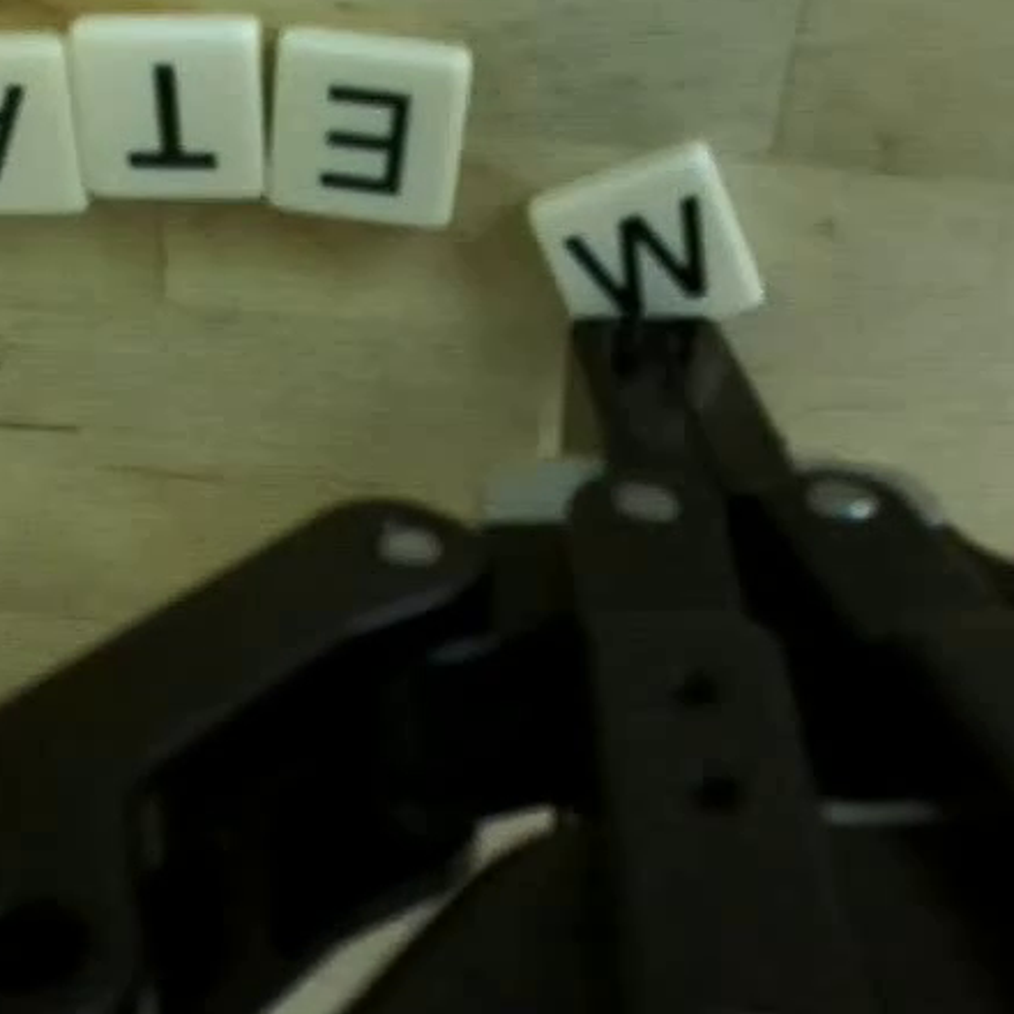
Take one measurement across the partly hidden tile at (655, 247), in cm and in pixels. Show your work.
Real size ≈ 1.9 cm
Edge pixels: (556, 282), (738, 219)
Size in the image = √((738 − 556)² + (282 − 219)²) = 193 px
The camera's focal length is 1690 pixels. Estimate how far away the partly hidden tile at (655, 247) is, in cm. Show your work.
Distance from the camera = focal length × real size / size in the image = 1690 × 1.9 / 193 = 16.6 cm
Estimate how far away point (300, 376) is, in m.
0.19
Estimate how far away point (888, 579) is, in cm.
11.8
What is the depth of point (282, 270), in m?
0.18
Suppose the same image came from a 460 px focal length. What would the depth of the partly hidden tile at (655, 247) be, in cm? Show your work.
Distance from the camera = focal length × real size / size in the image = 460 × 1.9 / 193 = 4.5 cm
